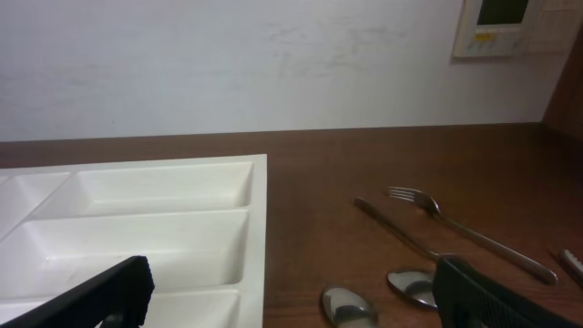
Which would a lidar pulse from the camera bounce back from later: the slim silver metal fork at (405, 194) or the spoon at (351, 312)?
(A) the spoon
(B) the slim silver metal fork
B
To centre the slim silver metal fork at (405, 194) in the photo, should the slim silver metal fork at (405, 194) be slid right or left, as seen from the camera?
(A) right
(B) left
B
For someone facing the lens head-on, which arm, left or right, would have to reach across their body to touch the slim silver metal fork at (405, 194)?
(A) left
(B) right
B
